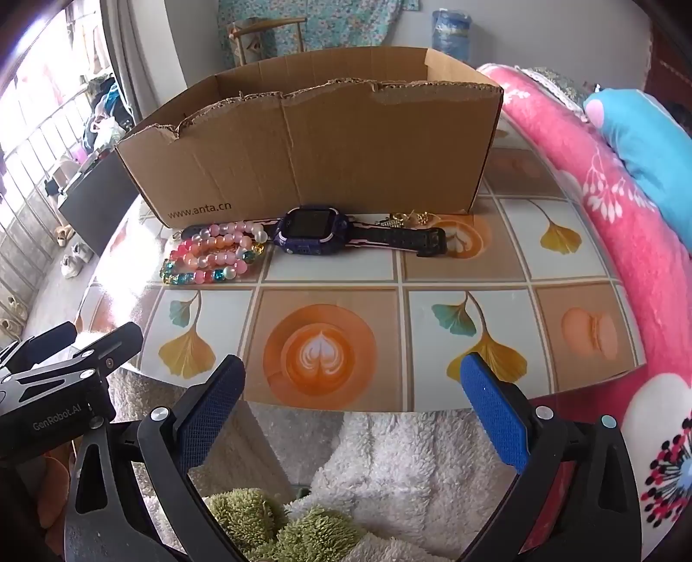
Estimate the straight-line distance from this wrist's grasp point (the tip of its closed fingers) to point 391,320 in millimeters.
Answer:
27

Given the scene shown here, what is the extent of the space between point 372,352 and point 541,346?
98 mm

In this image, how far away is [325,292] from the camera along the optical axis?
151 millimetres

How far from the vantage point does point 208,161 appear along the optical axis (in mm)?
140

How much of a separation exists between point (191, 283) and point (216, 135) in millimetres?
100

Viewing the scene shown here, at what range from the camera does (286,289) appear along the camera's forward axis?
0.504 ft

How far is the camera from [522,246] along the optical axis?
0.516 feet

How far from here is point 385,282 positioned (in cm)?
15.2

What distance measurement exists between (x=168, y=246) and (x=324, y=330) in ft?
0.52

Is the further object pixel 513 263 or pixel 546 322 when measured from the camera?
pixel 513 263

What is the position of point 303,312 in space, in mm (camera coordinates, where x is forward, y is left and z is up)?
(145, 28, -15)

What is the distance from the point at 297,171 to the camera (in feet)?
0.50

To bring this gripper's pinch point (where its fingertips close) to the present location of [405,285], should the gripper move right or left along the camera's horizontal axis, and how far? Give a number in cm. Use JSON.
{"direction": "right", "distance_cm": 2.8}

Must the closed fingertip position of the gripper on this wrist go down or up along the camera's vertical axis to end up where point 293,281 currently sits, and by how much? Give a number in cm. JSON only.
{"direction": "up", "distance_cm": 3.9}

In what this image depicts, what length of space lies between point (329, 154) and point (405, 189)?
0.176 ft

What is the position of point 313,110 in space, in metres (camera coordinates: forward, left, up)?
(0.117, 0.021, 0.092)

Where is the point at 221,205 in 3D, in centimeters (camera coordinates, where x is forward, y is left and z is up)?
(17.4, 9.8, 5.9)

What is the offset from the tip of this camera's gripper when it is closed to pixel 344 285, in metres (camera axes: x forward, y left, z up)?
(0.023, 0.006, 0.036)

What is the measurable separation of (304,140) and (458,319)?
132 mm

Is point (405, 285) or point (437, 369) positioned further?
point (405, 285)

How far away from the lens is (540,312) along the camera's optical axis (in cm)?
13.1

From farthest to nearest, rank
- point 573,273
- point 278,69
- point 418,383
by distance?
point 278,69 → point 573,273 → point 418,383

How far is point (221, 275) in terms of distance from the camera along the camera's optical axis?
6.19 inches

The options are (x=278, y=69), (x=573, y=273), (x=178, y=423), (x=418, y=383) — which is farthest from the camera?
(x=278, y=69)

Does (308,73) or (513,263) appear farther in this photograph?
(308,73)

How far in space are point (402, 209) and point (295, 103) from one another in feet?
0.33

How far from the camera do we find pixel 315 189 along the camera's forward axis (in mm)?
164
